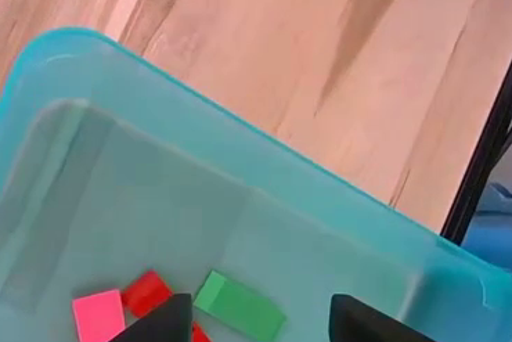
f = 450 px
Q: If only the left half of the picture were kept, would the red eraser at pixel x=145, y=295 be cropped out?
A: no
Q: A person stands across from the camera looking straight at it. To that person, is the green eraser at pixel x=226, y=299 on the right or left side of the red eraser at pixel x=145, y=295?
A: left
